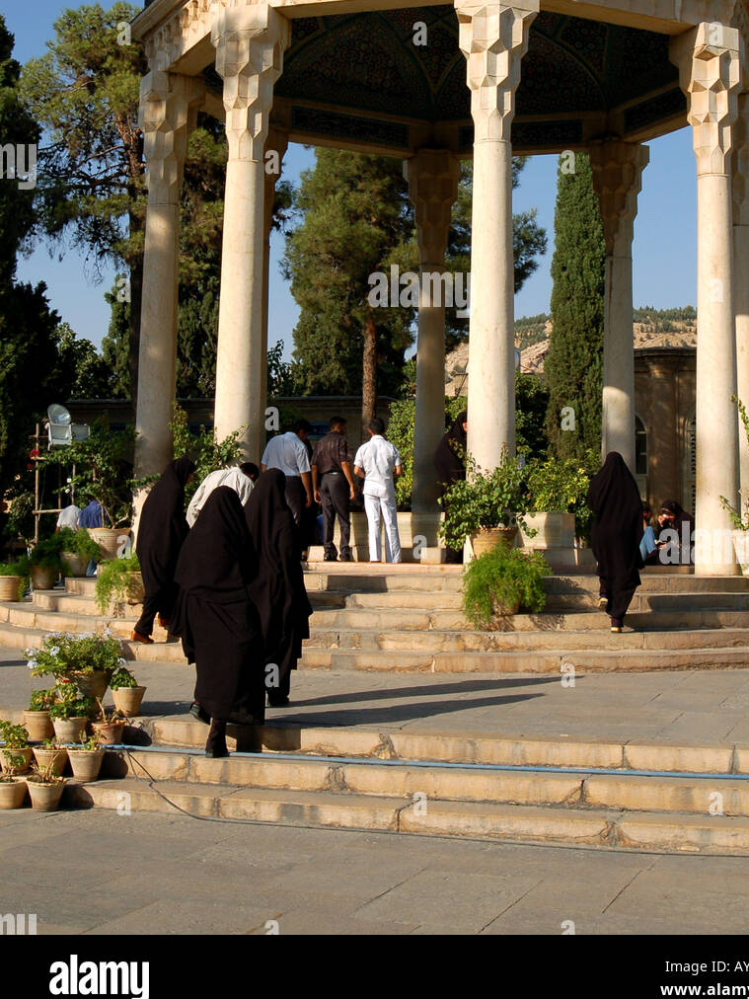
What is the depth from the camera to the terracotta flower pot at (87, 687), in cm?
795.7
